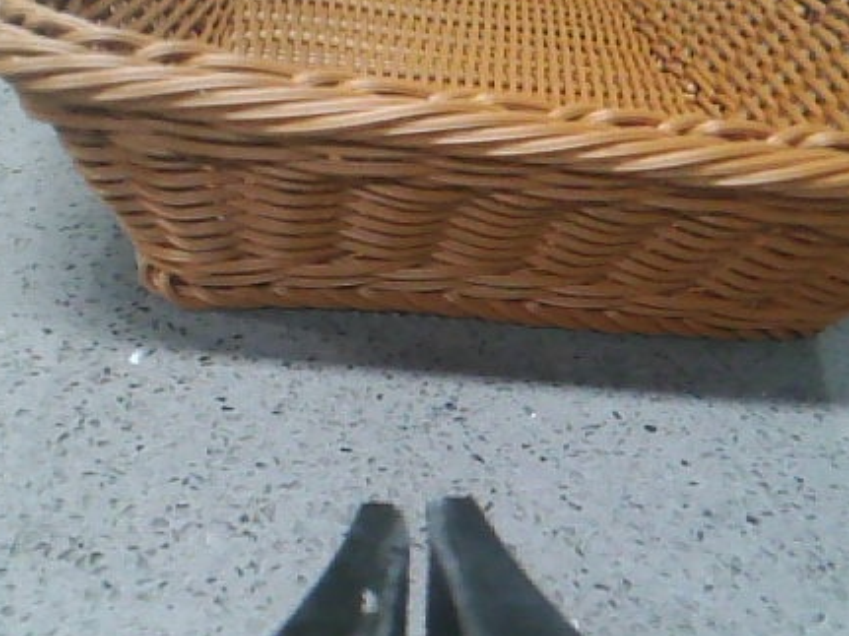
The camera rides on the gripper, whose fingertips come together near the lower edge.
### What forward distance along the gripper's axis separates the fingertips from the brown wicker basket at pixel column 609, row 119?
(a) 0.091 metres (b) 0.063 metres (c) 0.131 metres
a

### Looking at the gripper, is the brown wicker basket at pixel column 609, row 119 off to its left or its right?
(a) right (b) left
a

